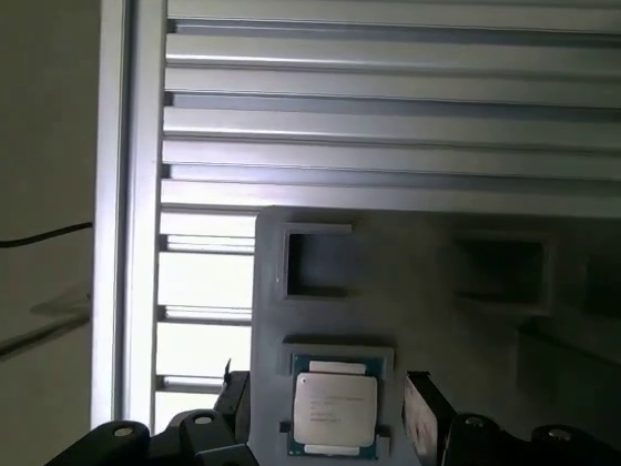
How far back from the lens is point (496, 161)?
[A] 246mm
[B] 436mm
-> [A]
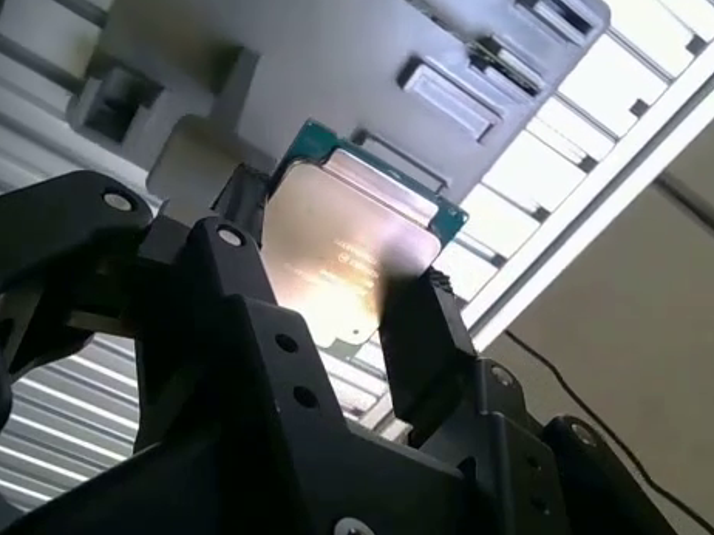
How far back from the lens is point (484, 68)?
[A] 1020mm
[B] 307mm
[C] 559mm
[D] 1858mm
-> [B]
